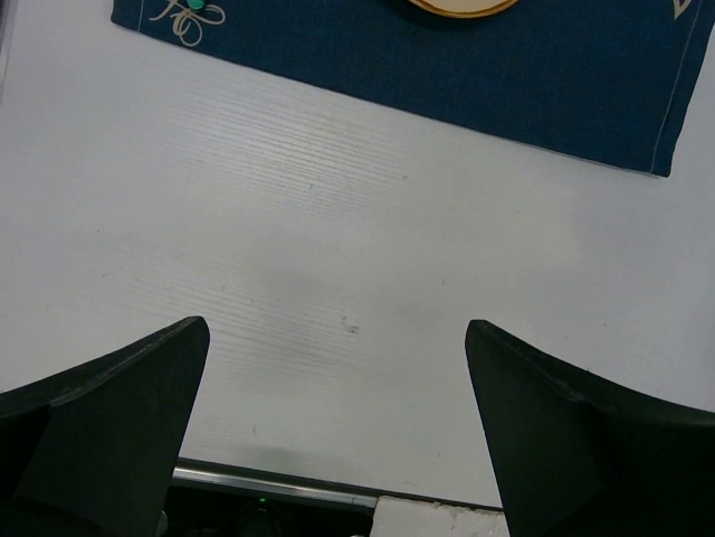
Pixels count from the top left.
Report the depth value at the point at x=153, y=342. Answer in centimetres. The point at x=153, y=342 sits about 11.3 centimetres away.
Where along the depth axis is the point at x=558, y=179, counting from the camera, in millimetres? I'd estimate 367 millimetres.
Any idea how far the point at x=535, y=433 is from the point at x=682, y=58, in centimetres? ~41.9 centimetres
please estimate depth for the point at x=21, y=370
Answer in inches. Looks like 13.0 inches.
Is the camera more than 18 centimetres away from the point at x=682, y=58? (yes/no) Yes.
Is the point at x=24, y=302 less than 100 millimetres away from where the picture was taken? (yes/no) No.
